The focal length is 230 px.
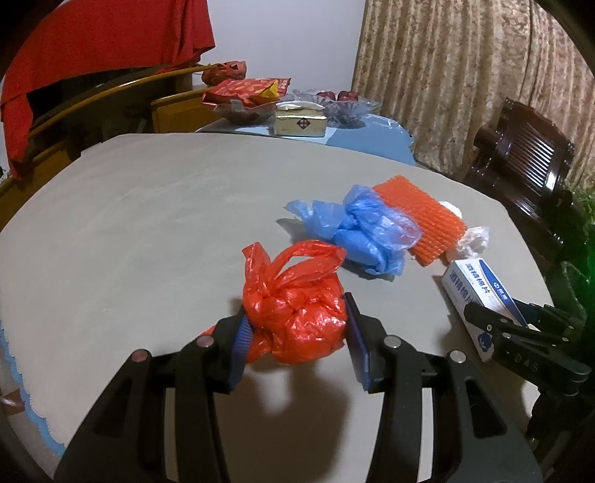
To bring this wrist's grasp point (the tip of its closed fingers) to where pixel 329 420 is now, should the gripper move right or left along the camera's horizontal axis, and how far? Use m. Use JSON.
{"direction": "right", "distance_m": 0.020}

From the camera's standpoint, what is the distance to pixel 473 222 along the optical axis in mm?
305

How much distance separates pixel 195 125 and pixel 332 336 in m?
1.185

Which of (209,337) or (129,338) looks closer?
(209,337)

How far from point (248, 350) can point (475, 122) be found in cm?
224.9

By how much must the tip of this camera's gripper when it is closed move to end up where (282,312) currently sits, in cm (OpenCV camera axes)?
(-0.7, -0.6, -3.7)

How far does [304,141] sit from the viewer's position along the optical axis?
1.519ft

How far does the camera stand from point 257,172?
1.130ft

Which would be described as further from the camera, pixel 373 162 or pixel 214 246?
pixel 373 162

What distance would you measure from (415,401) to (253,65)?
189.6 centimetres

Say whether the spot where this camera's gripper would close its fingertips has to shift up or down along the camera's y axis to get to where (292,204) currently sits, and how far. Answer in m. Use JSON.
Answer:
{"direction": "up", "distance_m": 0.074}

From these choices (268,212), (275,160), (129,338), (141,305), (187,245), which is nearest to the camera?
(129,338)

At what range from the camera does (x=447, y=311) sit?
0.183 meters

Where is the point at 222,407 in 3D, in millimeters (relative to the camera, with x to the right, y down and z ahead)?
(-52, 109, 118)

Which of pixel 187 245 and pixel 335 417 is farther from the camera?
pixel 187 245

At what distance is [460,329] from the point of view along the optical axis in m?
0.168

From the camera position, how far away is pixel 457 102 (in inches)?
53.52

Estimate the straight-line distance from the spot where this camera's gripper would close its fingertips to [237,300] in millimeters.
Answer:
74

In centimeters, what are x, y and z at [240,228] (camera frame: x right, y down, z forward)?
(-6.6, -1.7, 24.6)

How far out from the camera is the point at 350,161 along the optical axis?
15.92 inches

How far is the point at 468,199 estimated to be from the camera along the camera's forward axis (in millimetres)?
363

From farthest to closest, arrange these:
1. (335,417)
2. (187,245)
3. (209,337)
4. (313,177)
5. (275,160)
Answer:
(275,160) → (313,177) → (187,245) → (335,417) → (209,337)

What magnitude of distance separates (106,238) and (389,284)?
33.9 centimetres

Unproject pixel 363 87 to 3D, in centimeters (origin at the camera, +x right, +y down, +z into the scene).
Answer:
(66.9, -167.0, 195.5)

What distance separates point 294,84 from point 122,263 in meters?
2.023

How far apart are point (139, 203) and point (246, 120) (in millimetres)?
364

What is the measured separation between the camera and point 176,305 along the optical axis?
6.71 inches
